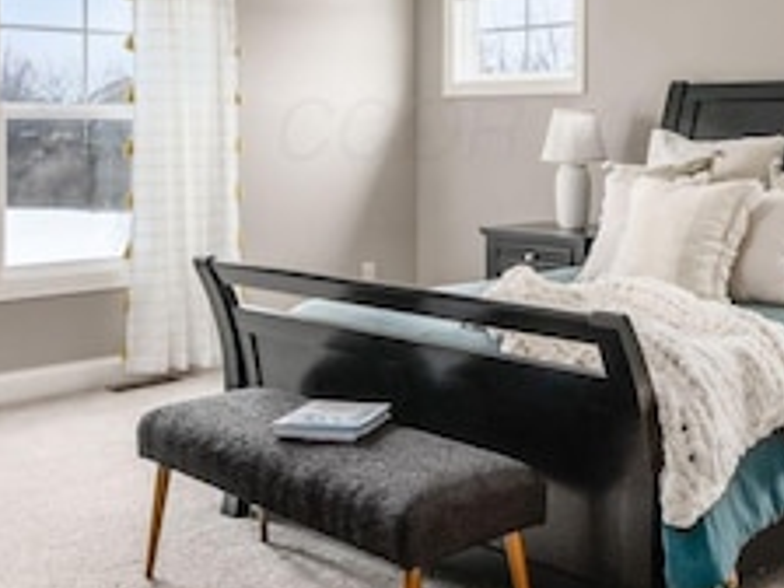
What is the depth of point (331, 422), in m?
2.659
